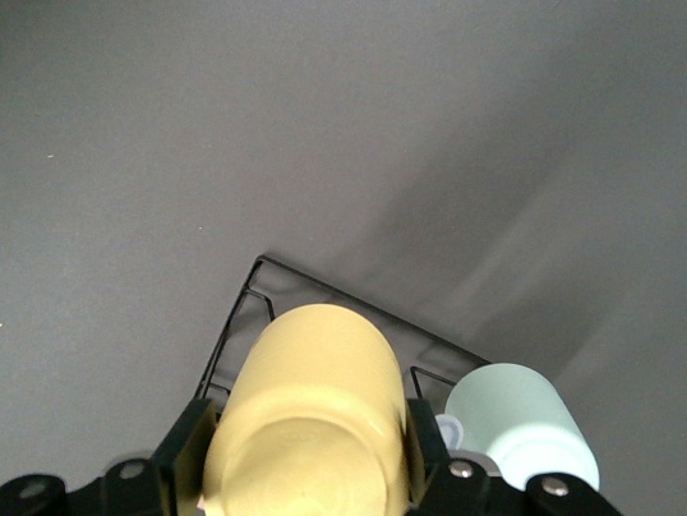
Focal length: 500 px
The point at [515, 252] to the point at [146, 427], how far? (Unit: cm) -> 31.6 centimeters
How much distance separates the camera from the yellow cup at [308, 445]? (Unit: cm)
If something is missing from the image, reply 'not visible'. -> 13.0 centimeters
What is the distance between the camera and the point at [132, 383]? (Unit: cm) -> 37.0 centimeters
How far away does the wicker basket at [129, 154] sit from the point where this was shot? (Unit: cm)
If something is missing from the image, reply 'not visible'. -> not visible
